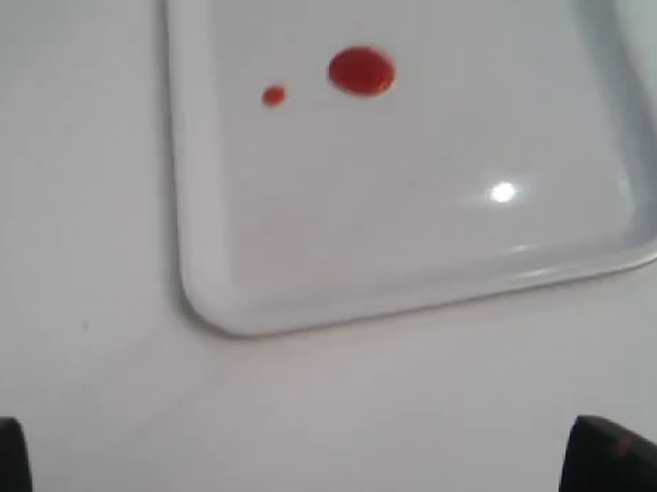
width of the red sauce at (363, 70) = 3 centimetres
